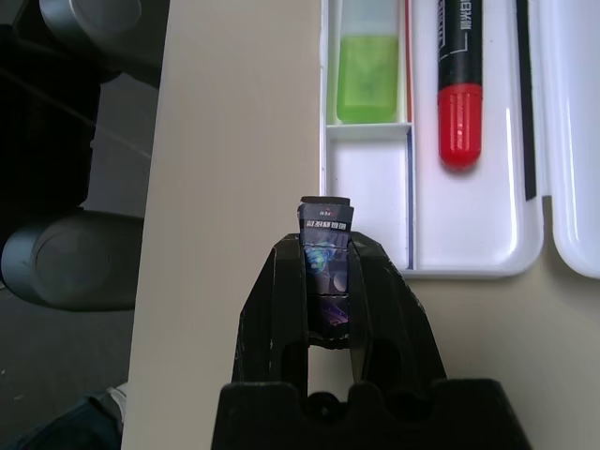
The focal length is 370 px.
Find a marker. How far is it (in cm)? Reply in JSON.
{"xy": [459, 16], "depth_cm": 15.2}
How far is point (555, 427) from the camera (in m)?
0.144
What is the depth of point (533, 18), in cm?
15.2
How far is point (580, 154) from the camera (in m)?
0.137
